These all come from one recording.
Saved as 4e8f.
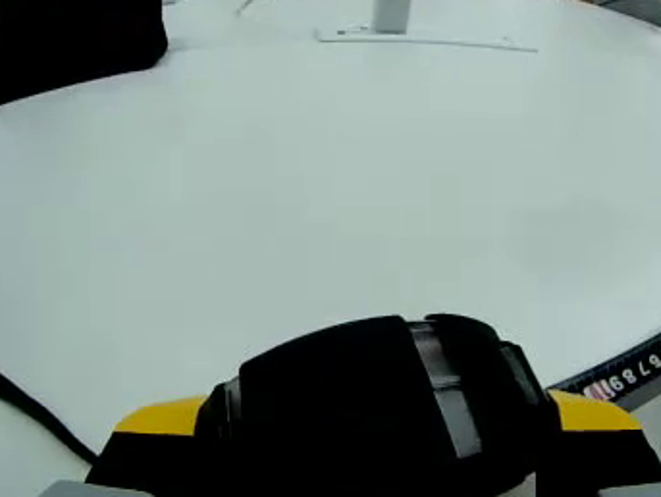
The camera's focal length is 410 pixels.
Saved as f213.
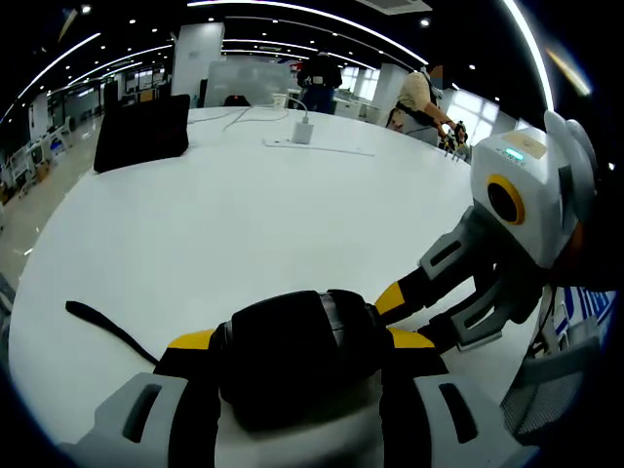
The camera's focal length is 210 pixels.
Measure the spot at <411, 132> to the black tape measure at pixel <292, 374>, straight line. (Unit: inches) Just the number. 64.4
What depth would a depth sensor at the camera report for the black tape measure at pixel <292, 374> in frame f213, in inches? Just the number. 2.3
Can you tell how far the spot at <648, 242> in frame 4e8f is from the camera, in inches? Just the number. 8.4
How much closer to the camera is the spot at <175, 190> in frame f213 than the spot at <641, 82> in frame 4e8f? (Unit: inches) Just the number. 7.5
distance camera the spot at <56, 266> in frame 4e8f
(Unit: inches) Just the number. 7.4
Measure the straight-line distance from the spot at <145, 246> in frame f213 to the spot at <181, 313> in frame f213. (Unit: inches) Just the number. 3.7
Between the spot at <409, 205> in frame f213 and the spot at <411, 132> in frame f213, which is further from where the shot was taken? spot at <411, 132> in frame f213
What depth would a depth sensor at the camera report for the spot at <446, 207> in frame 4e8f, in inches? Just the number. 9.0
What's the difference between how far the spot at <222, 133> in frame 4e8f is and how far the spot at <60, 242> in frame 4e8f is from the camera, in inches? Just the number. 2.9
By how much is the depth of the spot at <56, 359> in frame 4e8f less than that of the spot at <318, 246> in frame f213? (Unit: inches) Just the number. 2.7
